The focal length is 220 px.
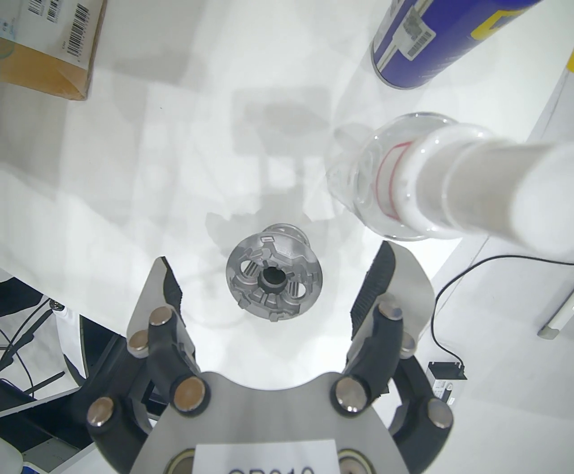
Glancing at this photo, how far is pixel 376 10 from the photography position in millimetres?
121

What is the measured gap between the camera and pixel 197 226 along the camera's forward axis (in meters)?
0.188

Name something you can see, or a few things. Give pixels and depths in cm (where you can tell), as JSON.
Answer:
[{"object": "clear bottle", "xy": [380, 179]}, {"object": "metal hub", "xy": [274, 283], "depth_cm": 11.9}]

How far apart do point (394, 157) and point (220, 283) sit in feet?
0.601

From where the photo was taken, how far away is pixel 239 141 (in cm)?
16.0

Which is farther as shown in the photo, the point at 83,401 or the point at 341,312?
the point at 83,401

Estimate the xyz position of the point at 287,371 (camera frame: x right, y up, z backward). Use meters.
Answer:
(0.013, -0.139, -0.226)

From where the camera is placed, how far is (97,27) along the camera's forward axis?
14.6 cm

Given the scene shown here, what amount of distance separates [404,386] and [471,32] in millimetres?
128

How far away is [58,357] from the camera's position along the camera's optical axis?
3.979 ft

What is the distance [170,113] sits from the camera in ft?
0.526

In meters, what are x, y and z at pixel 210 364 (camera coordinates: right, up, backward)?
(-0.071, -0.140, -0.241)

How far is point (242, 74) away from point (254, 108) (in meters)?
0.024

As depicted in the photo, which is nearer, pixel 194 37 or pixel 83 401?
pixel 194 37

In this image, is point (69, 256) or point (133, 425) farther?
point (69, 256)

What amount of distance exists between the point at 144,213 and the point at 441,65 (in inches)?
8.99

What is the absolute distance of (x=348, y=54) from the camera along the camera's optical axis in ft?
0.430

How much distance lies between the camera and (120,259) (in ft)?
0.701
